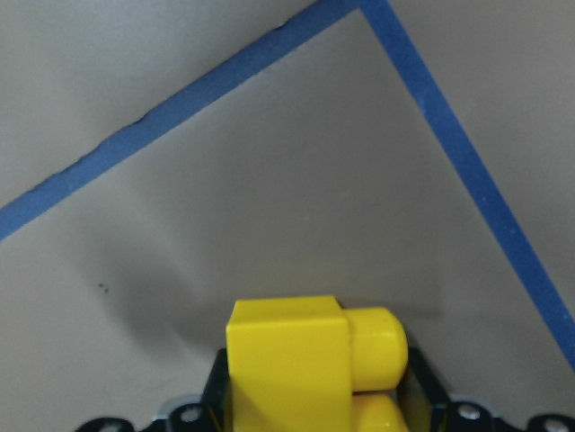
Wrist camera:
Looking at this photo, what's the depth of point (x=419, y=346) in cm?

Approximately 16.2 centimeters.

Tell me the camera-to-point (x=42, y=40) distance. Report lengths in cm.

Roughly 15.4 centimeters from the viewpoint.

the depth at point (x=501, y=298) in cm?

I'd estimate 16.1 centimeters.

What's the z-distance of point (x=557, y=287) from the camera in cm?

I'd say 16.1 centimeters.

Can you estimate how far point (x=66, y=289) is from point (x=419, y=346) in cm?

Somewhere around 13.9 centimeters.

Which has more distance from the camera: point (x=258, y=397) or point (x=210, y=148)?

Point (x=210, y=148) sits farther back.

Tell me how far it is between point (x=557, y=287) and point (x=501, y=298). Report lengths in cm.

Close to 2.2 centimeters.

